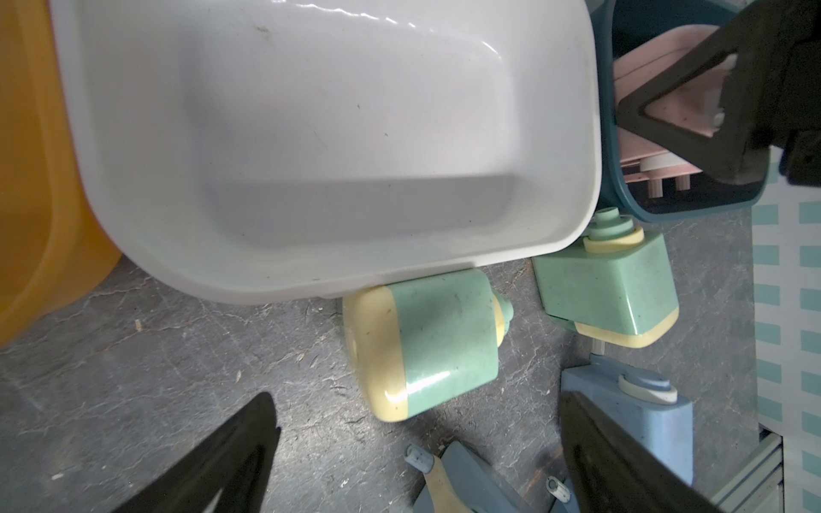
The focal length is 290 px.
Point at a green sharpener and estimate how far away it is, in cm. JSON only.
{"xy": [426, 343], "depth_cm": 11.9}
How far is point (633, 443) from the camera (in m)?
0.066
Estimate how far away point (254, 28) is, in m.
0.159
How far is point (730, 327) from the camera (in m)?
0.393
